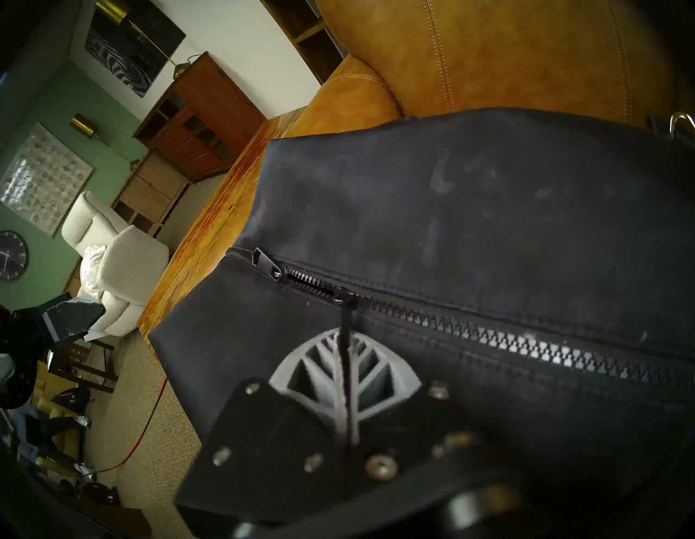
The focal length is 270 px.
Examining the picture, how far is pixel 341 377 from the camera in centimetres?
8.5

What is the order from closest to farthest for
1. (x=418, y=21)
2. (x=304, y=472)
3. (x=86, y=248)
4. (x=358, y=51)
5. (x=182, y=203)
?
(x=304, y=472), (x=418, y=21), (x=358, y=51), (x=86, y=248), (x=182, y=203)

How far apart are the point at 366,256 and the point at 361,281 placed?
0.012 metres

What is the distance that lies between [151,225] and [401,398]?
13.331ft

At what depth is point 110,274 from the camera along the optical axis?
1699mm

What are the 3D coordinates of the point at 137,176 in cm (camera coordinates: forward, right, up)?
(294.5, -257.8, 109.5)

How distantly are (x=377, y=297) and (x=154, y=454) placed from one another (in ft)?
6.621

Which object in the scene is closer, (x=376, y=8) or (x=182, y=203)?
(x=376, y=8)

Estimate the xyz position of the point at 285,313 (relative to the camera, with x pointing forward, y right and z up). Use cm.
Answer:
(13.6, -3.1, -2.6)

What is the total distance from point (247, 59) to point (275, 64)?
25.2 cm

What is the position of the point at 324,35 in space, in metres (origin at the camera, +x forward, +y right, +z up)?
(1.387, -0.113, 1.351)

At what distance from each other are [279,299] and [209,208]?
1.168 metres

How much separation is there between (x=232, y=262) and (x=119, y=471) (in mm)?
2511

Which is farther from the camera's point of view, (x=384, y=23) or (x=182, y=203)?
(x=182, y=203)

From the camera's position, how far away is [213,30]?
5.137 feet

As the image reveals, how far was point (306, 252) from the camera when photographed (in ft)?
0.483

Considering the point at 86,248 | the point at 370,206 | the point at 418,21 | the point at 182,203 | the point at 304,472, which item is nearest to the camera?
the point at 304,472

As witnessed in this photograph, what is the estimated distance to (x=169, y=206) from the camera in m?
3.291

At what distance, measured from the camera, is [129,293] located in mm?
1799

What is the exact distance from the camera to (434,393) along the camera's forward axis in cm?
7.1

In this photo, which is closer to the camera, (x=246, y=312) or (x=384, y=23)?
(x=246, y=312)

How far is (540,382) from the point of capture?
0.074 metres

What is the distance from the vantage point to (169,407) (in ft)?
4.693
